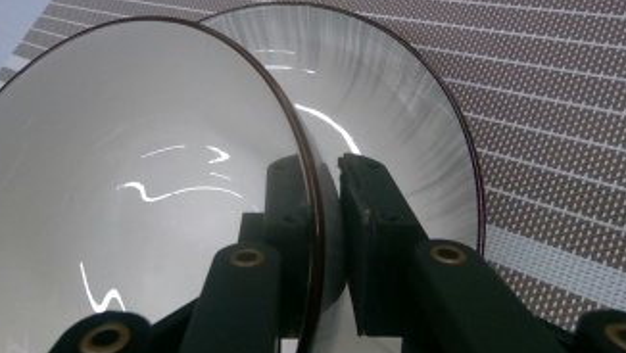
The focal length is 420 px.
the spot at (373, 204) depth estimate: 8 cm.
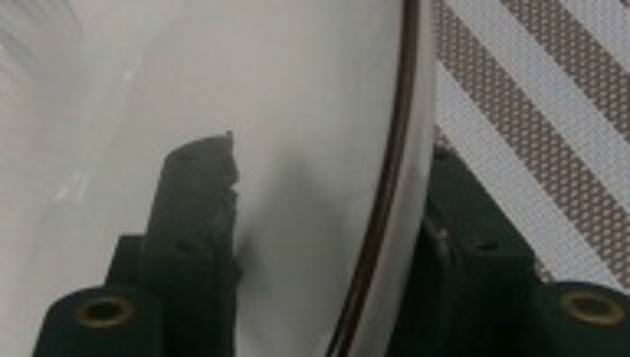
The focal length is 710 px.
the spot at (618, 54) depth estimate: 19 cm.
